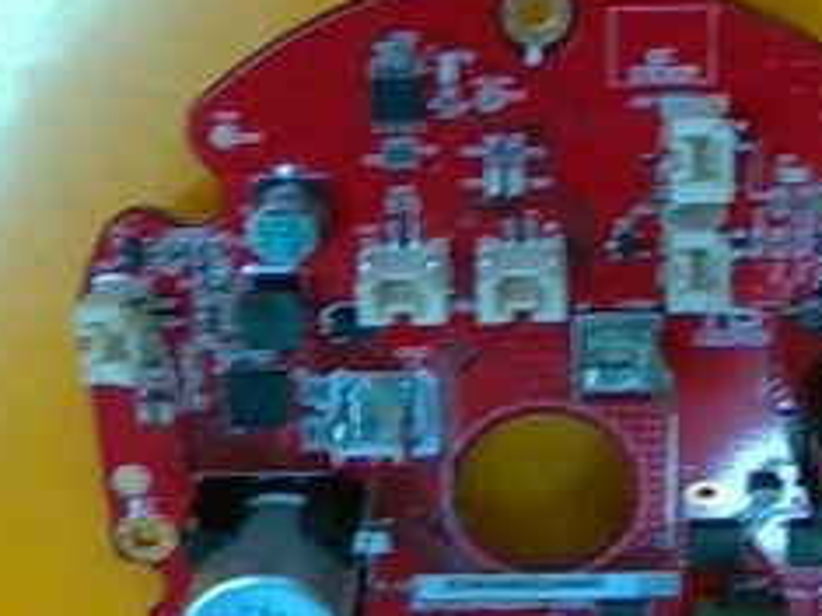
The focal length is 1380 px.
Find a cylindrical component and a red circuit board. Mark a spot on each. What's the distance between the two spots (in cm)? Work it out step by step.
Cylindrical component: at (274, 614), depth ≈ 12.8 cm
Red circuit board: at (417, 110), depth ≈ 12.6 cm
Offset in the image plane ≈ 4.9 cm
Depth offset = 12.8 - 12.6 = 0.2 cm
Distance = √(offset in the image plane² + depth offset²) = √(4.9² + 0.2²) = 4.9 cm
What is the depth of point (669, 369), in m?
0.137
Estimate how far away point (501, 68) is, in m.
0.126
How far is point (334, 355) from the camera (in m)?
0.137
